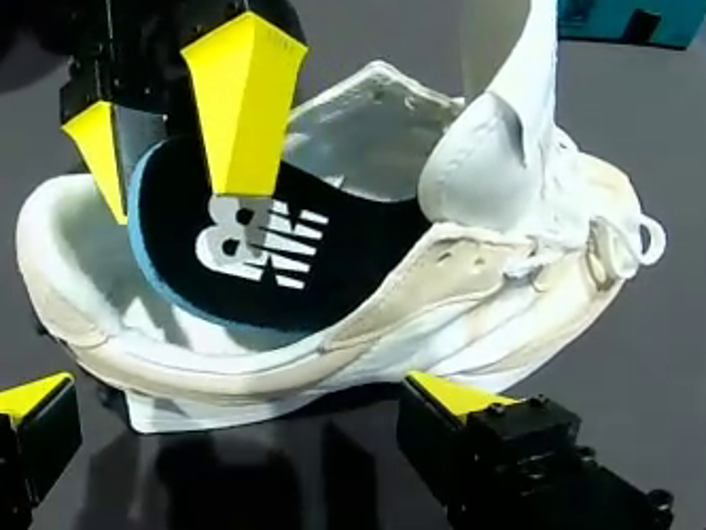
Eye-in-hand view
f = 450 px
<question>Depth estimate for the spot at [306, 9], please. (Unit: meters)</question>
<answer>Maybe 0.324 meters.</answer>
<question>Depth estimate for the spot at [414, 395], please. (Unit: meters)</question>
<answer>Maybe 0.109 meters.</answer>
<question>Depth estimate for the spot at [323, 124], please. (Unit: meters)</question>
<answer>Maybe 0.146 meters.</answer>
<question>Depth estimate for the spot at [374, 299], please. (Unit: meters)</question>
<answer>Maybe 0.116 meters.</answer>
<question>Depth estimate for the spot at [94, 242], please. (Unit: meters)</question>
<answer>Maybe 0.111 meters.</answer>
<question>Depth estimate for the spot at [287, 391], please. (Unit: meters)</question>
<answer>Maybe 0.132 meters.</answer>
